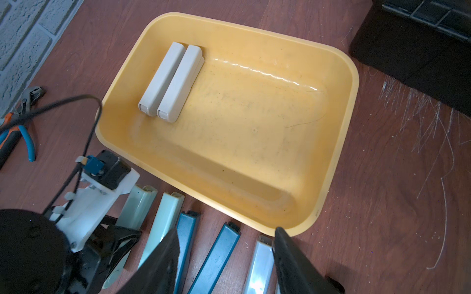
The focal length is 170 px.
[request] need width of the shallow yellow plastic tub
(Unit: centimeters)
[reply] Roughly 35 cm
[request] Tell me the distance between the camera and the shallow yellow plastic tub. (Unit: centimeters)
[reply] Roughly 28 cm
